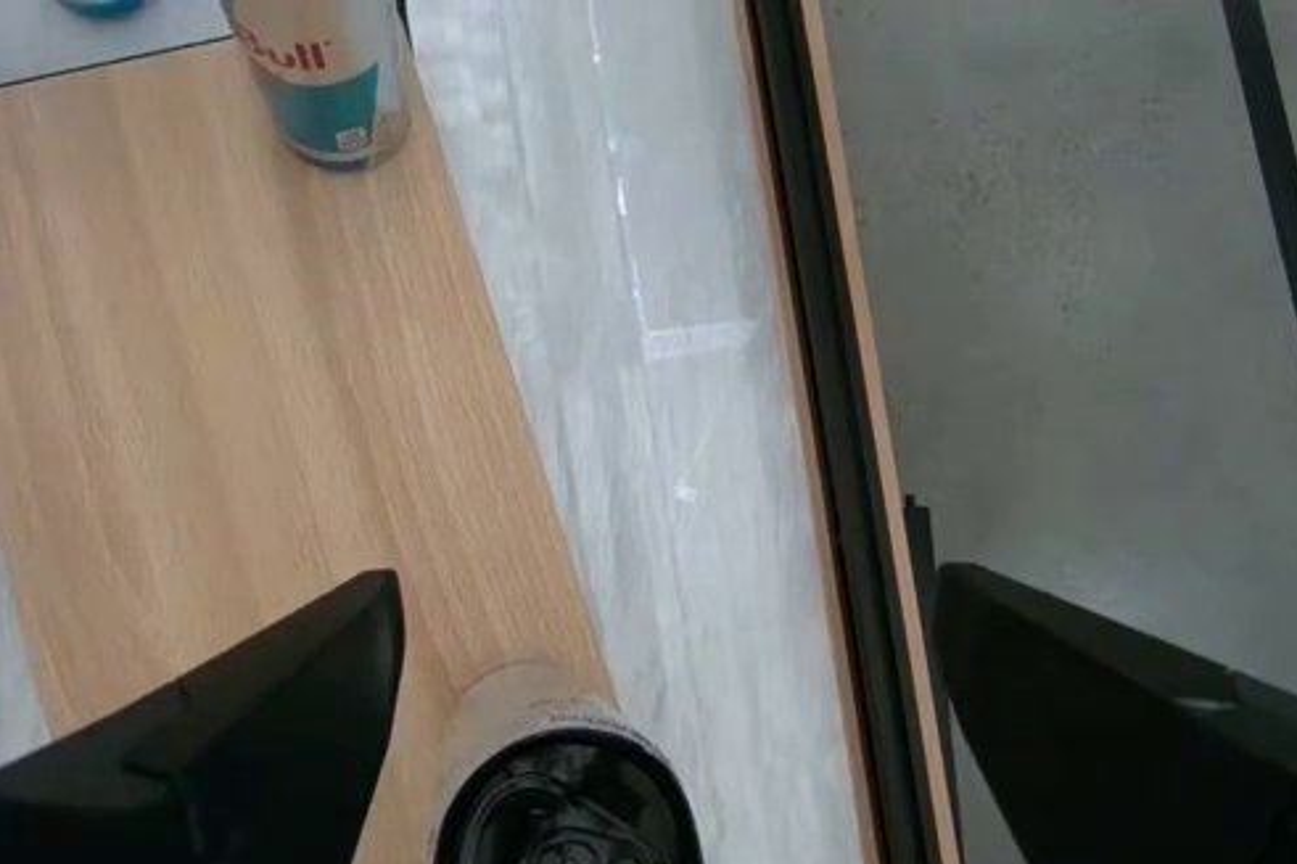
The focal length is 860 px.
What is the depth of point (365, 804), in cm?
9.5
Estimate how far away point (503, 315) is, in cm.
38.2
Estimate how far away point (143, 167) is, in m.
0.33
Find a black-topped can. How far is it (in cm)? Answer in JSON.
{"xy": [563, 846], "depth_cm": 16.3}
